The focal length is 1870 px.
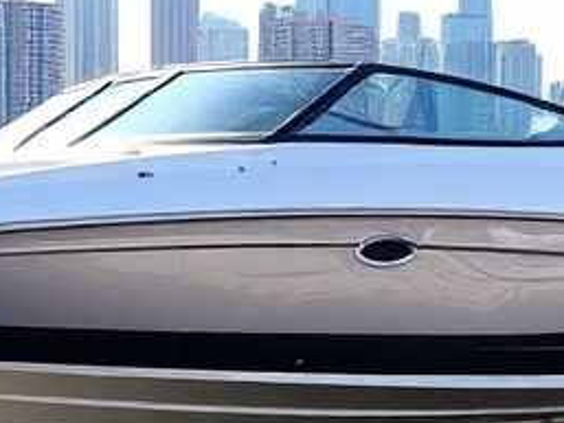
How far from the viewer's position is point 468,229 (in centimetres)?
1077

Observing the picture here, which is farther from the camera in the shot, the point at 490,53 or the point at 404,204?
the point at 490,53

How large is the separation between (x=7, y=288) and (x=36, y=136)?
6.41 ft

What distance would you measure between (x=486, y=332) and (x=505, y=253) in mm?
489

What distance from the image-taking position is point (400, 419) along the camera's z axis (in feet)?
36.8

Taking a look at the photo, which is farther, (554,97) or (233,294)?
(554,97)

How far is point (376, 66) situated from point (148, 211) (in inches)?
88.9

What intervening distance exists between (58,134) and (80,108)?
0.42 meters

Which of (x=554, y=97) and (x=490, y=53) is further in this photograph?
(x=490, y=53)

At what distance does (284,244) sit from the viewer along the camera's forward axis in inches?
397

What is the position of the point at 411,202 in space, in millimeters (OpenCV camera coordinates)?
(727, -49, 10556)

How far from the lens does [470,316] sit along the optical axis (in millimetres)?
10961

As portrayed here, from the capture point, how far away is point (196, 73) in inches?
450

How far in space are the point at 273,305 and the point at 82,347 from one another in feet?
3.70

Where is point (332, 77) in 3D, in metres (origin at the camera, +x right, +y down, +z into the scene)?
(0.30, -0.79, 11.07)

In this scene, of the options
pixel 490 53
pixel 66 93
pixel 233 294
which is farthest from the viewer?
pixel 490 53

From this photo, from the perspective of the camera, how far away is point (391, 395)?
35.7ft

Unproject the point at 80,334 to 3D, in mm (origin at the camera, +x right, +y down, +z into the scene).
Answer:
(-1038, 632, 9613)

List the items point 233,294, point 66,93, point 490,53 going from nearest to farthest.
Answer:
point 233,294 < point 66,93 < point 490,53

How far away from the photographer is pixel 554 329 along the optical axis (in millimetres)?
11426

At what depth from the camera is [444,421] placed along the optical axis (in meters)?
11.5

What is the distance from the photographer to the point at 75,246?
31.0 feet

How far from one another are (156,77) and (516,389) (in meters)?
2.91
